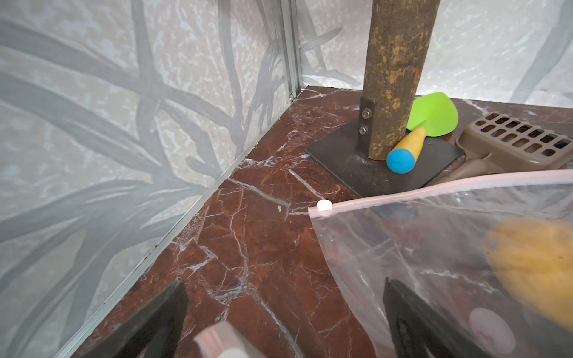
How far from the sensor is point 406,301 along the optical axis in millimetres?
78

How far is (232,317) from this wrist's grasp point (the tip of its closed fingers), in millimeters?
112

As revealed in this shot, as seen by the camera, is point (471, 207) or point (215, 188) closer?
point (471, 207)

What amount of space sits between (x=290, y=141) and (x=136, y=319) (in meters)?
0.276

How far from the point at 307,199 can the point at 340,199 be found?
0.127ft

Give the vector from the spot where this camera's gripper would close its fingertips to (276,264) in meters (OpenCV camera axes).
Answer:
(-0.009, 0.030, 0.104)

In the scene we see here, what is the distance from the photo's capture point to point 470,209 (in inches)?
7.45

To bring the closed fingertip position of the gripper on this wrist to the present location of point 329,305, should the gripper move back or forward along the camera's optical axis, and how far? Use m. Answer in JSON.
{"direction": "forward", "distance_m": 0.073}

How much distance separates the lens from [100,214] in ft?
0.757

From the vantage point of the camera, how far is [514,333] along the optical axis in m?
0.137

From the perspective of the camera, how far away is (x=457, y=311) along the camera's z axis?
0.152 metres

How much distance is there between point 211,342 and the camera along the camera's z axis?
0.544ft

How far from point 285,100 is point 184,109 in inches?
10.38

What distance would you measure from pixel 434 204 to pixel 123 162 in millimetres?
347

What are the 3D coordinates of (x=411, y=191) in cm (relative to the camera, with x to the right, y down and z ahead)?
(13.2, 1.3, 20.9)

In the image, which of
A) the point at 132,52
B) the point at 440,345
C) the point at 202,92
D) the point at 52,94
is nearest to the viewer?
the point at 440,345

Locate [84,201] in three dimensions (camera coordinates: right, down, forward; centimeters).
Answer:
(-21.7, 2.4, 21.7)

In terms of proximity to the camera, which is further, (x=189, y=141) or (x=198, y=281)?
(x=189, y=141)

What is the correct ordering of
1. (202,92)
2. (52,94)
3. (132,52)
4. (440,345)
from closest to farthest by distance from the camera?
(440,345) < (52,94) < (132,52) < (202,92)

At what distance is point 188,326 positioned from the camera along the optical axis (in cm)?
17.7

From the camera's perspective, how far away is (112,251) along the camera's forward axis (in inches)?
9.85

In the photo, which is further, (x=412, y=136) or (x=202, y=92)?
(x=202, y=92)

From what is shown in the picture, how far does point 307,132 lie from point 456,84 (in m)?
0.264

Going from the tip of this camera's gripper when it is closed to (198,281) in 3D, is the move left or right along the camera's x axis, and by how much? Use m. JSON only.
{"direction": "left", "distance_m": 0.087}

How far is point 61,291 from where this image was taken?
21.8cm

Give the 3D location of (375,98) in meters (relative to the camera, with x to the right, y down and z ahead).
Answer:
(0.092, -0.077, 0.205)

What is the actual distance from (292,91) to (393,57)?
1.035 feet
